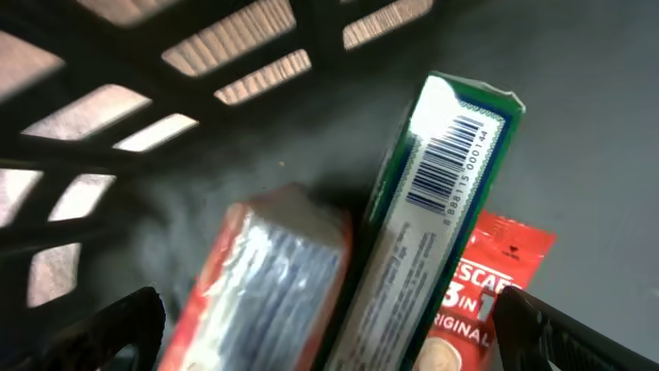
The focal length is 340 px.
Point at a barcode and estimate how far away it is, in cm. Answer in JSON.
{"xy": [444, 164], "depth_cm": 7.8}
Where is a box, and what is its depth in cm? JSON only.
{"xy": [391, 278], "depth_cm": 8.1}
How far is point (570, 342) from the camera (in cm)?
6.6
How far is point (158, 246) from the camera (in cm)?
11.8
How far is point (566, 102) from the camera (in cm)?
11.0
